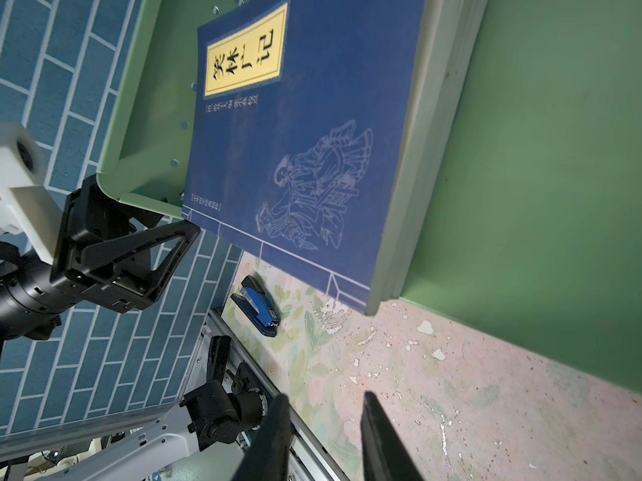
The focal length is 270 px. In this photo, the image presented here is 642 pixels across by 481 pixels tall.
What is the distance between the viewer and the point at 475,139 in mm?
111

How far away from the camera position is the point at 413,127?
3.52 inches

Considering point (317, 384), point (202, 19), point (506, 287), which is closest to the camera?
point (506, 287)

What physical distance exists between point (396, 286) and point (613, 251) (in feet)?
0.212

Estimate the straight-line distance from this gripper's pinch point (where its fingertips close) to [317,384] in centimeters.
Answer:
41.7

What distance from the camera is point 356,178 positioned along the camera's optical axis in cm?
10.3

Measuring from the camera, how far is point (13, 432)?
1.749ft

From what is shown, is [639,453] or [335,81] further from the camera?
[639,453]

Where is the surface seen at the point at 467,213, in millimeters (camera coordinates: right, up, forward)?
(57, 10, 108)

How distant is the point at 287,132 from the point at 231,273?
0.684 metres

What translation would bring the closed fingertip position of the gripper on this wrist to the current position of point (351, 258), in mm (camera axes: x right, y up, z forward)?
(13, 47, 10)

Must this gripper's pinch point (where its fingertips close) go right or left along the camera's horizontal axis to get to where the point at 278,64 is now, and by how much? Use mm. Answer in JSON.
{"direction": "left", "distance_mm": 20}

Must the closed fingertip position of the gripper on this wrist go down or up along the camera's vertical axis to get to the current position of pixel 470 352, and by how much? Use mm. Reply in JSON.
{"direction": "down", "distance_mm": 76}

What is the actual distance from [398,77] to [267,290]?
55.6 centimetres

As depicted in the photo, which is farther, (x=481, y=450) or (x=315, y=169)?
(x=481, y=450)

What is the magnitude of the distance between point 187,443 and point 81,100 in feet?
1.818

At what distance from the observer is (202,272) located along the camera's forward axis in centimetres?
70.3

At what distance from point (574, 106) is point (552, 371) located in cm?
30.0

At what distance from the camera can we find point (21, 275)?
0.205 m

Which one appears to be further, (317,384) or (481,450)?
(317,384)

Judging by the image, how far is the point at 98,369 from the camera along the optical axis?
603 millimetres

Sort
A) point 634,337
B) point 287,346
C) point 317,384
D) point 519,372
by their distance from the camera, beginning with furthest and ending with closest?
point 287,346 > point 317,384 > point 519,372 > point 634,337

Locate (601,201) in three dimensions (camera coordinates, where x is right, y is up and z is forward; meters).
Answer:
(0.085, 0.011, 0.084)

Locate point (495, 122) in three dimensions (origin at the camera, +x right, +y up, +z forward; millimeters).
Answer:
(68, 43, 108)

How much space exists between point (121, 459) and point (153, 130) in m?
0.425

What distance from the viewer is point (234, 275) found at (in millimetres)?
770

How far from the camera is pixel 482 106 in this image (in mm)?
112
